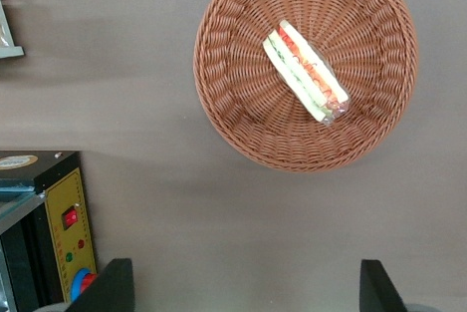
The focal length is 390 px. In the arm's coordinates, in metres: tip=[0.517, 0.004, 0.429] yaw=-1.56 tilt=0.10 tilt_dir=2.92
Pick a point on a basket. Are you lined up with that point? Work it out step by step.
Basket: at (339, 1)
Going straight down, the gripper lands at: (274, 104)
Error right in the image ≈ 0.090 m
Error up in the image ≈ 0.141 m
Image right, in the arm's axes = (cos(yaw), sin(yaw)) = (cos(-1.56), sin(-1.56)) = (0.011, -1.000)
Image up, in the arm's axes = (-sin(yaw), cos(yaw)) = (1.000, 0.011)
Move = error right · image right + error up · image up = 0.090 · (0.011, -1.000) + 0.141 · (1.000, 0.011) = (0.142, -0.088) m
New position = tip + move = (0.517, 0.004) + (0.142, -0.088) = (0.659, -0.084) m
Distance to move = √(0.142² + (-0.088)²) = 0.167 m
Lined up (within 0.02 m)? 0.167 ≥ 0.02, so no
